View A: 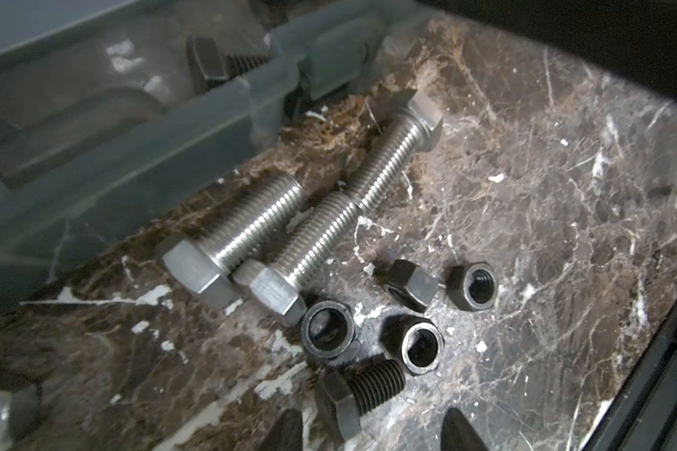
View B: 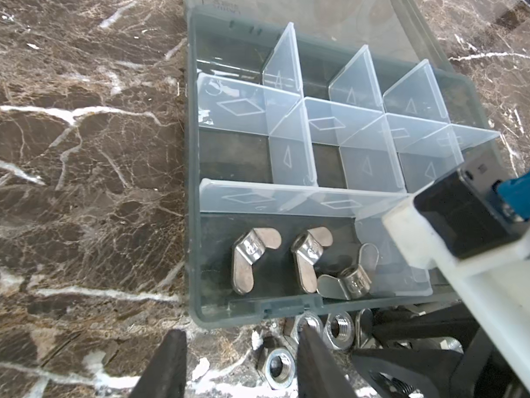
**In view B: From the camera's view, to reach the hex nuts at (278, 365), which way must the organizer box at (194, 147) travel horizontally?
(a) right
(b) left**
a

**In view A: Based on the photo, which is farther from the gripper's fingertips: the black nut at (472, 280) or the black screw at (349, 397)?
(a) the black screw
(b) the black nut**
b

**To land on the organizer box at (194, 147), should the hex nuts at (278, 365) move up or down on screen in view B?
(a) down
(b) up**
b

